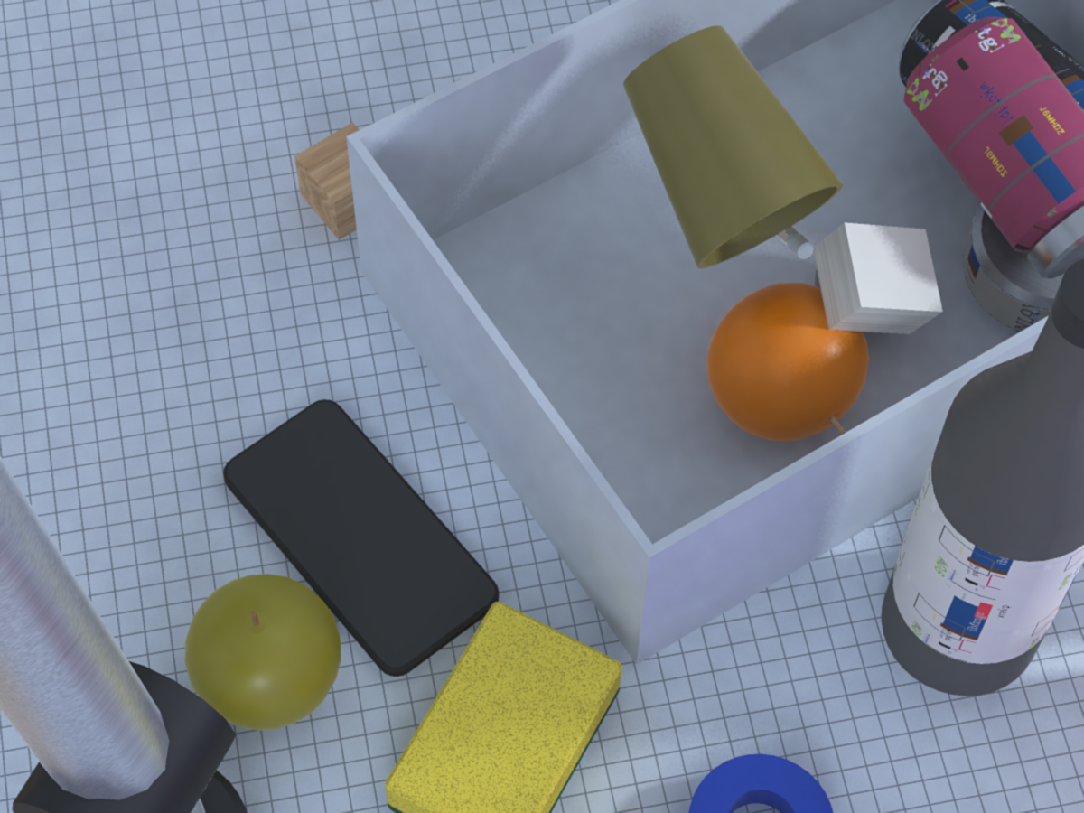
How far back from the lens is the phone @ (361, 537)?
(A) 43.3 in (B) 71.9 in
A
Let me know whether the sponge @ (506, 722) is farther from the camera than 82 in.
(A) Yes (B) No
B
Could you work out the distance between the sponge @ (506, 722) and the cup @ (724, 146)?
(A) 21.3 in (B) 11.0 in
B
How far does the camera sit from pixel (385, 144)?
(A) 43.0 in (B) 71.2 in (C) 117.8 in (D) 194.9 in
A
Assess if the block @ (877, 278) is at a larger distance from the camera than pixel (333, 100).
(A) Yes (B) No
B
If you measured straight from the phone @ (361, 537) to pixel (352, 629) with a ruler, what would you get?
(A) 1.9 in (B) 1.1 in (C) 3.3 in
A
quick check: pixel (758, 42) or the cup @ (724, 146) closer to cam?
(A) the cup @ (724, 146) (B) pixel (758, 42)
A
